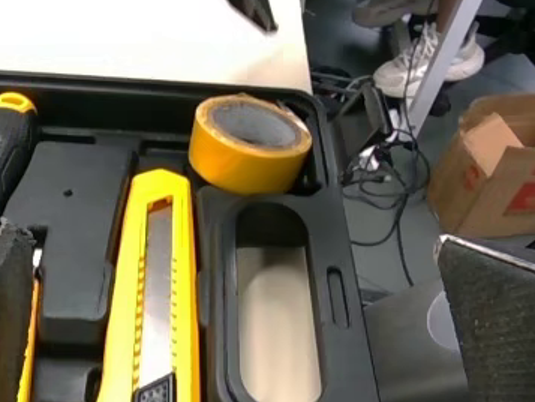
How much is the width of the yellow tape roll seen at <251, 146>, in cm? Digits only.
4.4

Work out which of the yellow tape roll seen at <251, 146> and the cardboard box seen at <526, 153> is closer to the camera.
yellow tape roll

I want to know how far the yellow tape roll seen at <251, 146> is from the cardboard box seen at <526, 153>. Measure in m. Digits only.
0.946

